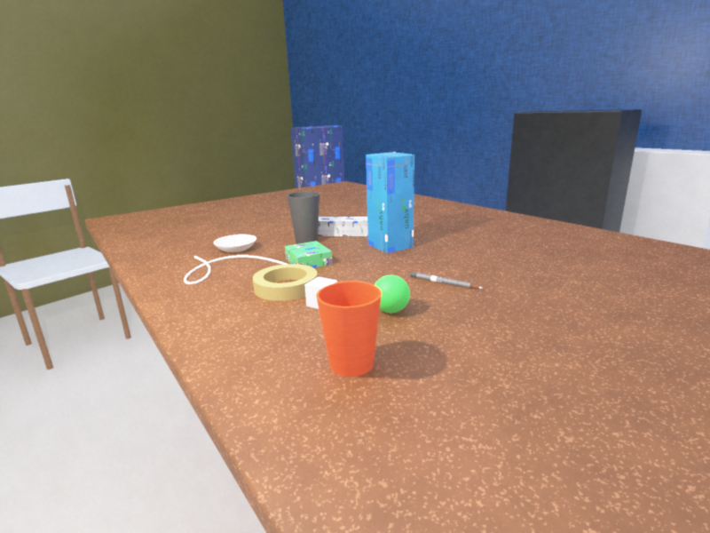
true distance the box near column 390, row 201 to the cup near column 350, row 325 ... 470 mm.
the box near column 390, row 201 distance from lens ... 886 mm.
farther from viewpoint pixel column 309, row 225 vs the cup near column 350, row 325 ... Pixel column 309, row 225.
